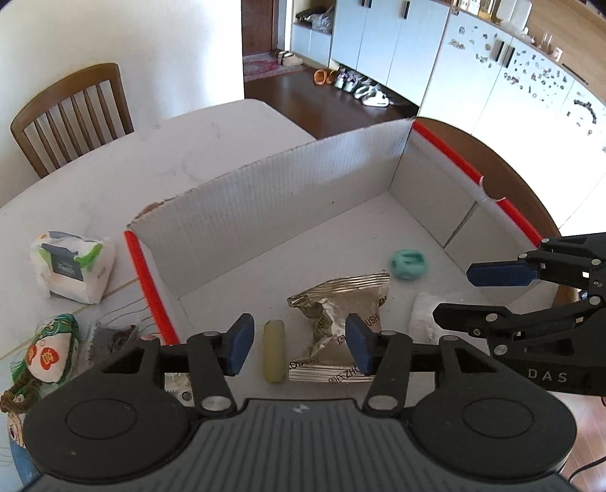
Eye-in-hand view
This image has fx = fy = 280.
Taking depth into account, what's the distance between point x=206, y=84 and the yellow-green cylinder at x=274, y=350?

119.0 centimetres

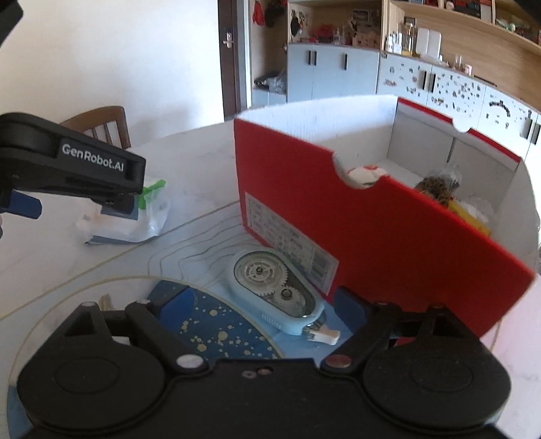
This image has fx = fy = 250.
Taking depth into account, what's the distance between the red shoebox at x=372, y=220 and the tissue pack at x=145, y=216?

19.8 centimetres

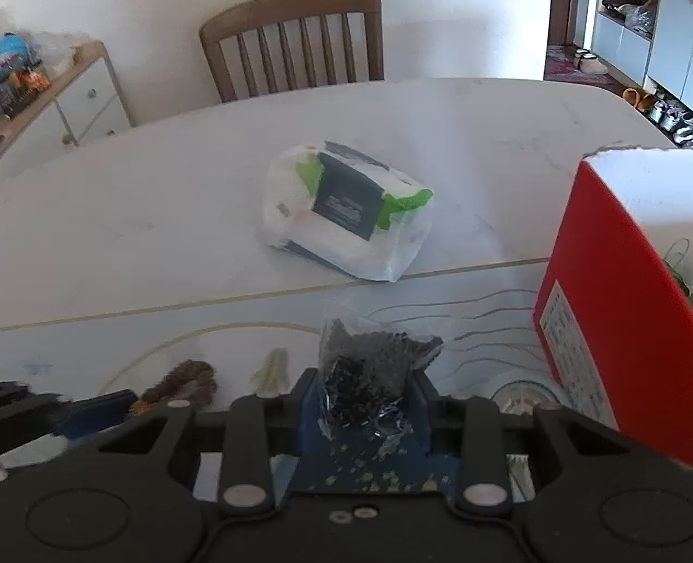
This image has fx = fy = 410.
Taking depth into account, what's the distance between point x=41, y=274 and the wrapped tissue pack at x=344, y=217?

29.6 centimetres

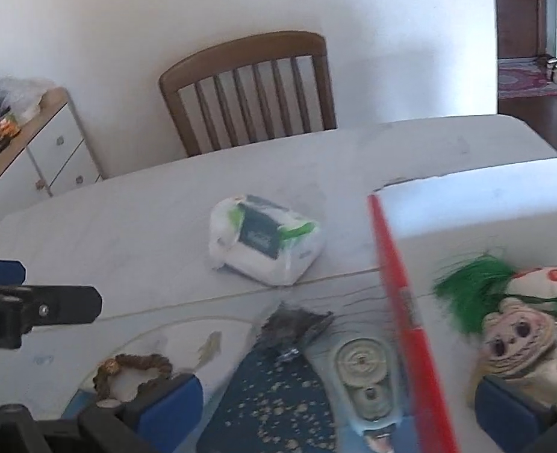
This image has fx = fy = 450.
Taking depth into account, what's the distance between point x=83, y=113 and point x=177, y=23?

40.8 centimetres

